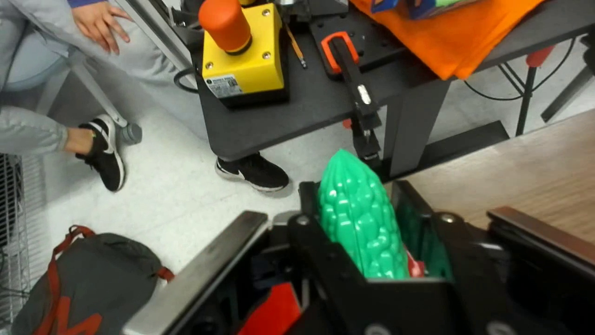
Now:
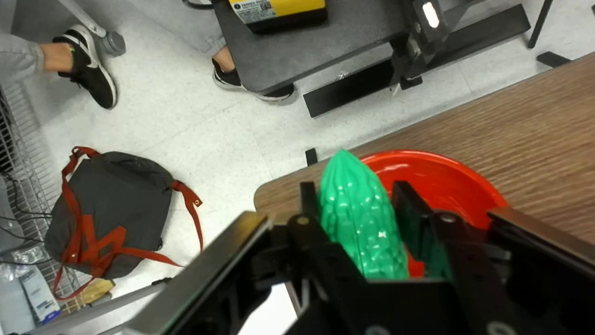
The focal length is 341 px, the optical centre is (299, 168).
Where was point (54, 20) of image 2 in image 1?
[87, 111]
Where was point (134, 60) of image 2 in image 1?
[147, 148]
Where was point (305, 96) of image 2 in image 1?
[300, 189]
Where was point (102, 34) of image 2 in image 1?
[123, 124]
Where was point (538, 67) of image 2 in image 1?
[526, 175]
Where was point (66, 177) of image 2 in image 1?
[55, 256]
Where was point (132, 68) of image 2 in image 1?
[143, 155]
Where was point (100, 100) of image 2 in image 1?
[107, 182]
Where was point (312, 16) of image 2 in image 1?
[277, 96]
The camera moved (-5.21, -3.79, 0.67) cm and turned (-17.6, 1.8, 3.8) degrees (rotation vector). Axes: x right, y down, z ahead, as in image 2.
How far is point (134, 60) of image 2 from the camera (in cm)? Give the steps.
Same point in image 1: (147, 148)
Lens distortion: small
Corrected for the turn = (147, 148) rotated by (17.6, -1.8, -3.8) degrees = (119, 48)
Disparity in x = 119 − 134 = -15 px
Pixels from centre = 119 − 299 = -180 px
Depth = (focal length × move right − pixels from centre × move ahead) ÷ disparity = (341 × (-5.21) − (-180) × 0.67) ÷ (-15) = (-1776.61 − (-120.6)) ÷ (-15) = -1656.01 ÷ (-15) = 110.4 cm
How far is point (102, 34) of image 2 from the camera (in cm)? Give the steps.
Same point in image 1: (123, 124)
Lens distortion: small
Corrected for the turn = (123, 124) rotated by (17.6, -1.8, -3.8) degrees = (86, 22)
Disparity in x = 86 − 102 = -16 px
Pixels from centre = 86 − 299 = -213 px
Depth = (focal length × move right − pixels from centre × move ahead) ÷ disparity = (341 × (-5.21) − (-213) × 0.67) ÷ (-16) = (-1776.61 − (-142.71)) ÷ (-16) = -1633.9 ÷ (-16) = 102.1 cm
